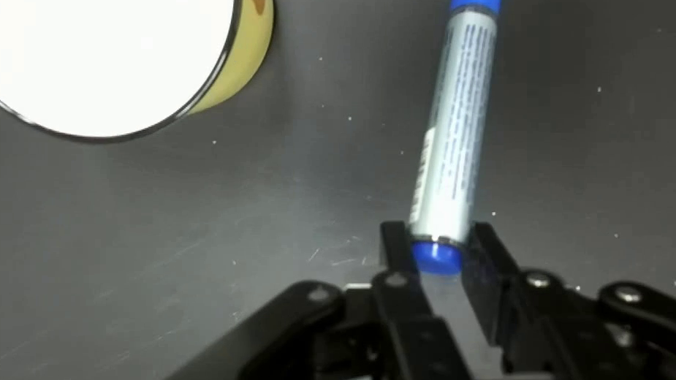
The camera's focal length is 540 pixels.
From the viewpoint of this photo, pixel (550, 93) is 9.5 in away.
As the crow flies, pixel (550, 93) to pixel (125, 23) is 7.1 in.
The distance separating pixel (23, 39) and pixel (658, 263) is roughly 10.9 in.
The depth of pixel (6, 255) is 10.9 in.
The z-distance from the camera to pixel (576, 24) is 9.3 in.
